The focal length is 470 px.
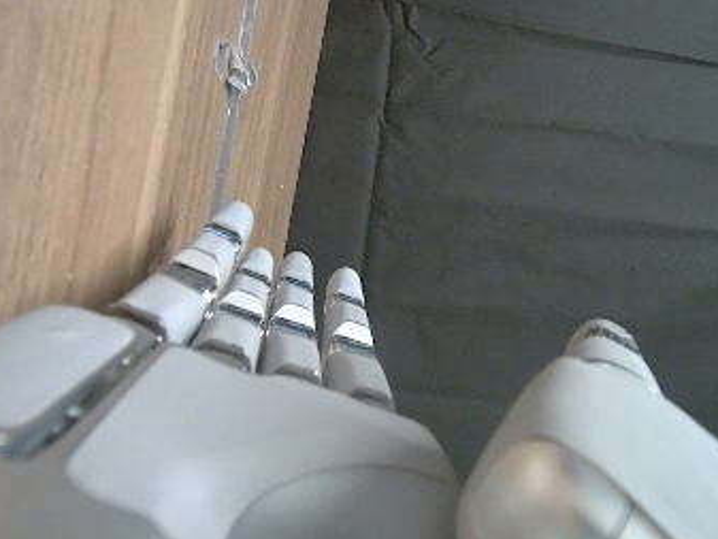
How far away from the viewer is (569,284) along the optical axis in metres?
0.522

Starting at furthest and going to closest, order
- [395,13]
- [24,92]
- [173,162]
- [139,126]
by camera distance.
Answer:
1. [395,13]
2. [173,162]
3. [139,126]
4. [24,92]

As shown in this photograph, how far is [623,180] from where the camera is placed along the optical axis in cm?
51.9

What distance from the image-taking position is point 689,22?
516 millimetres

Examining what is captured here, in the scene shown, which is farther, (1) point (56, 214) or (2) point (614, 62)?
(2) point (614, 62)

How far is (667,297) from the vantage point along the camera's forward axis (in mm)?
525

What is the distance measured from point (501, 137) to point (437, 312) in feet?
0.624

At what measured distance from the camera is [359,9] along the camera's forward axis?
509 millimetres

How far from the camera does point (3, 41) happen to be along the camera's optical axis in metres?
0.099

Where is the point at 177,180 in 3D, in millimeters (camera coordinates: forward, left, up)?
(201, 77, 35)

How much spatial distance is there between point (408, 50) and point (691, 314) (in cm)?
41.4

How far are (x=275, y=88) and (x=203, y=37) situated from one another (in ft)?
0.479

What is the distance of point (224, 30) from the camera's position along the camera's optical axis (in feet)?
0.731

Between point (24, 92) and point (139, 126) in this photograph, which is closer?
point (24, 92)

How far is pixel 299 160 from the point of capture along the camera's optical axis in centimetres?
49.6

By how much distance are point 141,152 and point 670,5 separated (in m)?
0.592

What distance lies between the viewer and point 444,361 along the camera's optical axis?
523 mm

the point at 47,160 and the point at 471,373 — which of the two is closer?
the point at 47,160

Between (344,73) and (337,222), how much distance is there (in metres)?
0.150

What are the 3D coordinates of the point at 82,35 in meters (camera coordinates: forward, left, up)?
(0.124, 0.073, 0.057)

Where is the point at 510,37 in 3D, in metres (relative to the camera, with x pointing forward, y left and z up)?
(0.513, -0.165, 0.235)

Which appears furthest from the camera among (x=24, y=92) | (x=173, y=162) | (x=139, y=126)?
(x=173, y=162)

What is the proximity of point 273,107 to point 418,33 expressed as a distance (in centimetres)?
24.3
